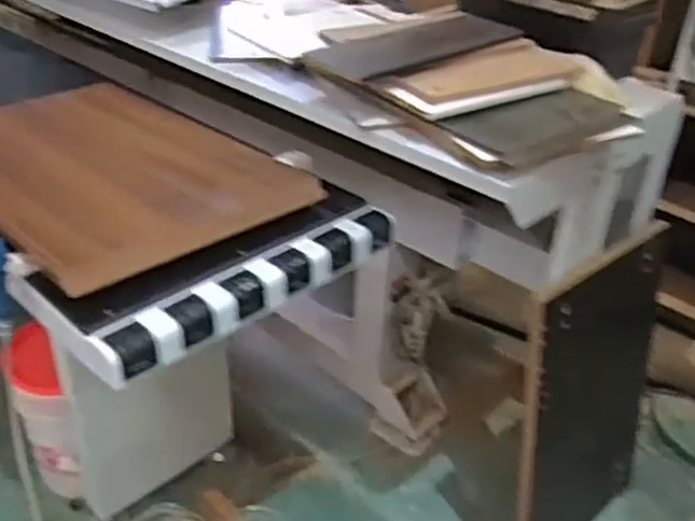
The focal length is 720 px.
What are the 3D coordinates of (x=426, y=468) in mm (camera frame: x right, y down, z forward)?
(234, 622, 2153)

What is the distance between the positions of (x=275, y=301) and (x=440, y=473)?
1.18 metres

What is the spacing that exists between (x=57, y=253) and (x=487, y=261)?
98.6 centimetres

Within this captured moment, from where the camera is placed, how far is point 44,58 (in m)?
2.36

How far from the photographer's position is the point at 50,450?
1.81 metres

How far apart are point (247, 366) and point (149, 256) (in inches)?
50.09

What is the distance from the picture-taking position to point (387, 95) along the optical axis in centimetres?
128.3

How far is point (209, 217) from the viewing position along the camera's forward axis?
4.015 feet

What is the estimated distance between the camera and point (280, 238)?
1275 millimetres

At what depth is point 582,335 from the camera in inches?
72.49

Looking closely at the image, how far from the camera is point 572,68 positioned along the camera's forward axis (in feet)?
4.68

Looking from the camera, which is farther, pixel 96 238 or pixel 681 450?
pixel 681 450

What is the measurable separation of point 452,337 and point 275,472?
748mm

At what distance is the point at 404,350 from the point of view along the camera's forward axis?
202.2cm

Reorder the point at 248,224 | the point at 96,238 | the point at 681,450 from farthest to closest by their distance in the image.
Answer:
the point at 681,450, the point at 248,224, the point at 96,238

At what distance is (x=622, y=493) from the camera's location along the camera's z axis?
6.643ft

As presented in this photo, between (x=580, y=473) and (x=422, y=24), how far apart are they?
4.121ft

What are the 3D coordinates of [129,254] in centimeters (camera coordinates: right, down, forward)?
(-33.0, -0.9, 108.2)

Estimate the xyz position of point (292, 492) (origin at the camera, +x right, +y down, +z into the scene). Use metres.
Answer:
(-0.150, 0.632, 1.951)

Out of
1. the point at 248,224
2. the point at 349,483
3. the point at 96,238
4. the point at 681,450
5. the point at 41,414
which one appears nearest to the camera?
the point at 96,238

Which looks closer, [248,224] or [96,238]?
[96,238]

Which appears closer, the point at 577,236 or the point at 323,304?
the point at 577,236

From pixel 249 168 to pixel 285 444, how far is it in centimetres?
109.7
